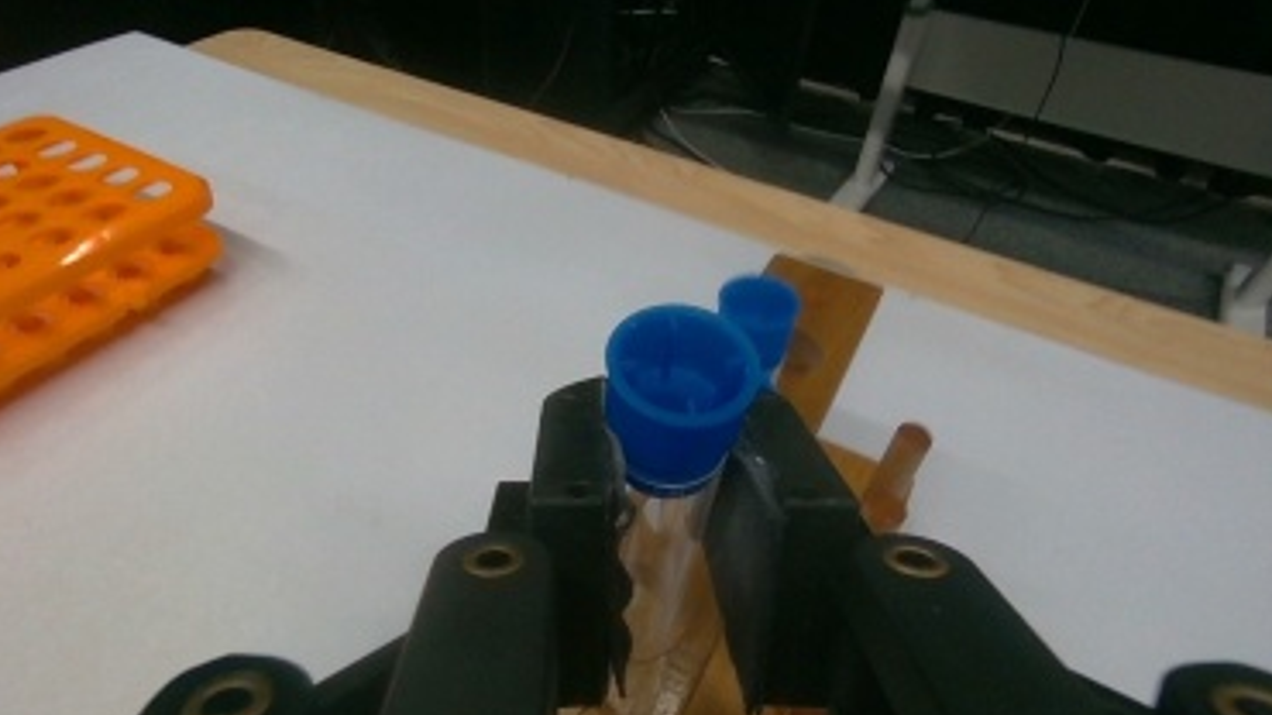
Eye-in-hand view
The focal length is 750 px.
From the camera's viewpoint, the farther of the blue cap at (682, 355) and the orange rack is the orange rack.
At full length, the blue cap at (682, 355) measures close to two centimetres.
